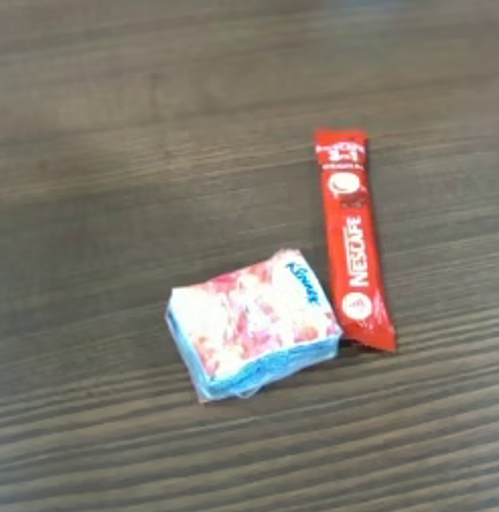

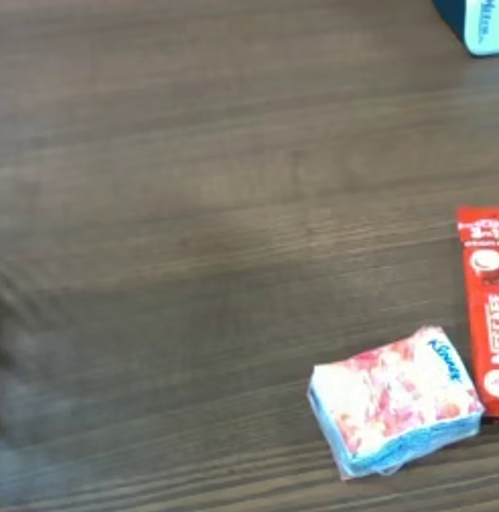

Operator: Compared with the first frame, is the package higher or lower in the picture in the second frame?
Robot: lower
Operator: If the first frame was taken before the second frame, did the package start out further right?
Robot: no
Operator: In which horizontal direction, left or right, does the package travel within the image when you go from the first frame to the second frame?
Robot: right
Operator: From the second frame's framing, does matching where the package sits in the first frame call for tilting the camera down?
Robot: yes
